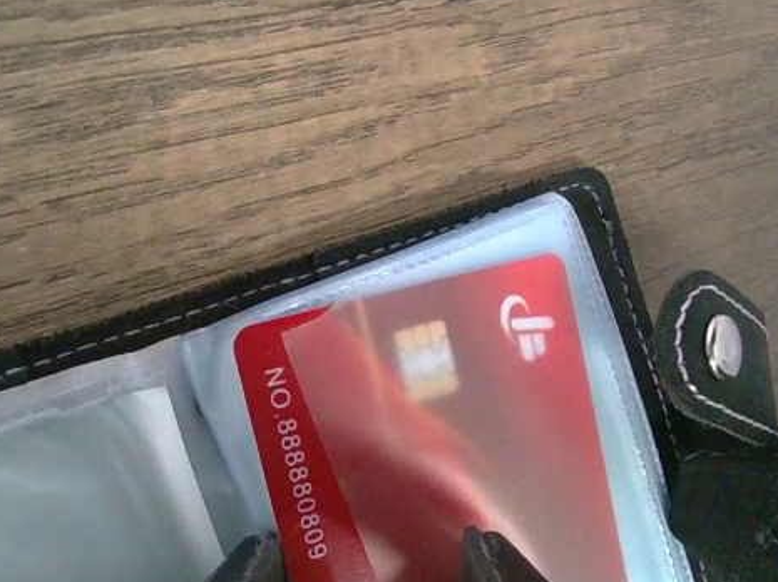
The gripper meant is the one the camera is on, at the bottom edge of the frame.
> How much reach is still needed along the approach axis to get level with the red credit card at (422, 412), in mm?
15 mm
